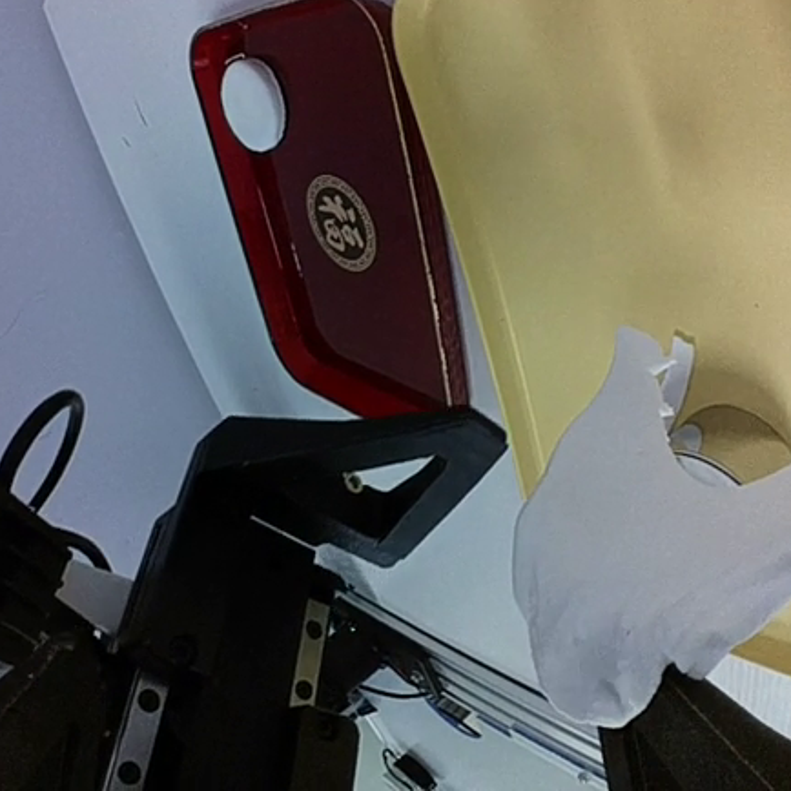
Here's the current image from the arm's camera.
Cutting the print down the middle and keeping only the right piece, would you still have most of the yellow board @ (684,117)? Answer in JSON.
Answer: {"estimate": "yes"}
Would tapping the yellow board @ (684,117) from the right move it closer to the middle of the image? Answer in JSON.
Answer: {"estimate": "yes"}
